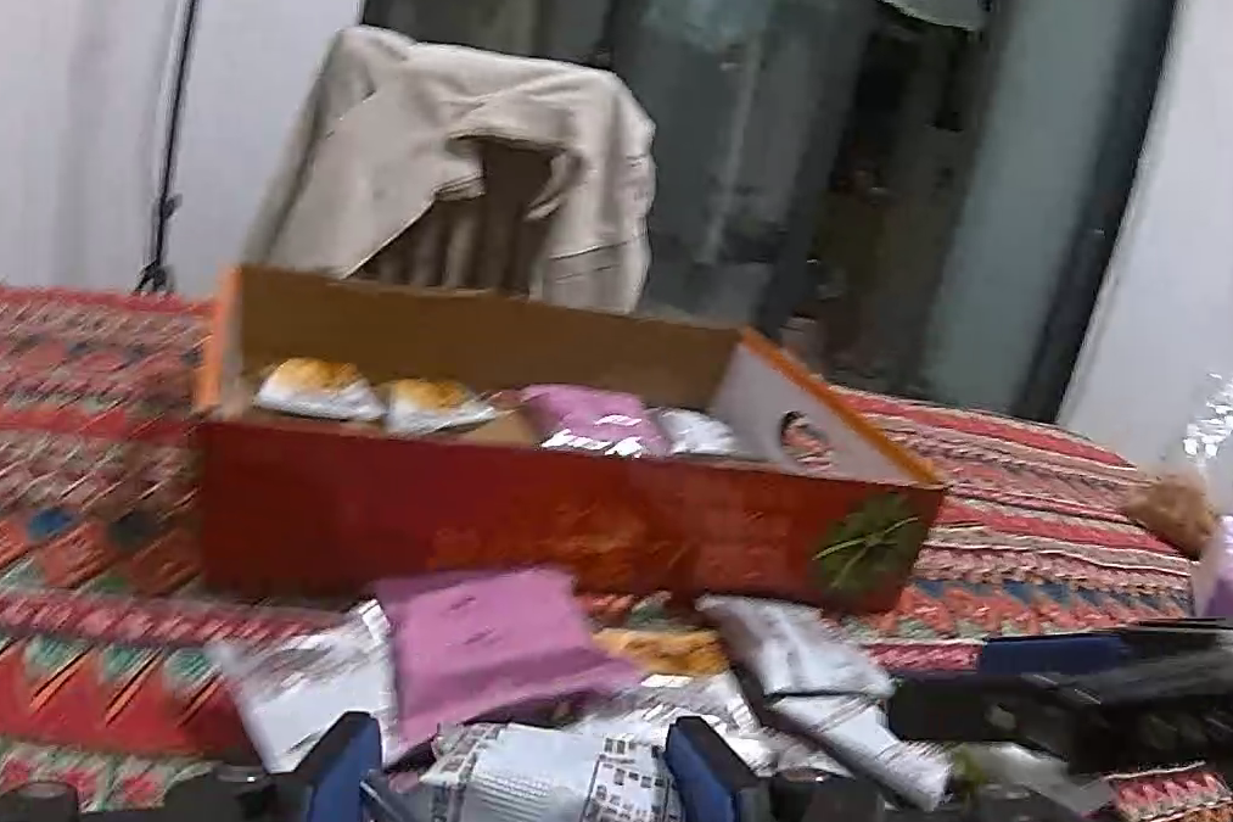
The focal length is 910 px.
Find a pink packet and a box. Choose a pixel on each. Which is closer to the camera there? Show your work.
Pink packet: pixel (571, 418), depth ≈ 49.8 cm
Box: pixel (307, 505), depth ≈ 31.0 cm
Depths: 31.0 < 49.8
Closer to the camera: box
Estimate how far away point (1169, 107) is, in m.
2.08
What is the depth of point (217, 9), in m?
1.54
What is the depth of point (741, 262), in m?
2.42
